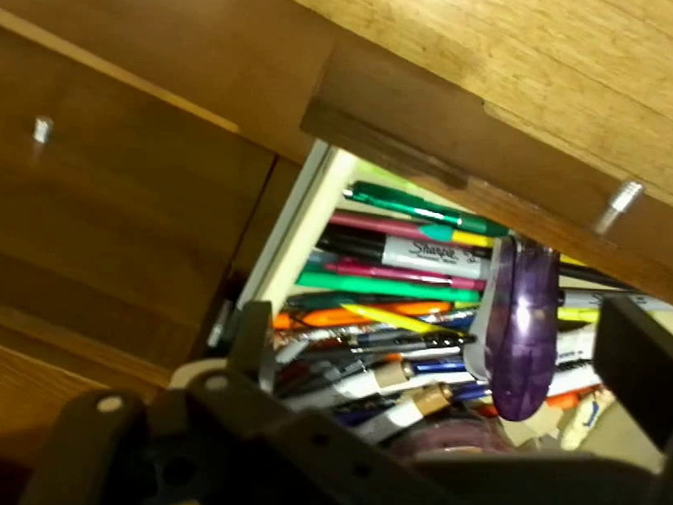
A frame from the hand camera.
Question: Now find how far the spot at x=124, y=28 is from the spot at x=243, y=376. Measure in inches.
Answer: approx. 27.2 inches

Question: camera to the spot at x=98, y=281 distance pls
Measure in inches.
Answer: approx. 14.6 inches

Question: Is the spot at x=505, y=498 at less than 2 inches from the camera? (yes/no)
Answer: no

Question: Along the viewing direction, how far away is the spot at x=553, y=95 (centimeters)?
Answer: approx. 132.2 centimeters

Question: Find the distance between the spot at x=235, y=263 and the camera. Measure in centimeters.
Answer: approx. 44.8 centimeters

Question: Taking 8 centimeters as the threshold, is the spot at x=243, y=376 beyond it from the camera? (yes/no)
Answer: yes

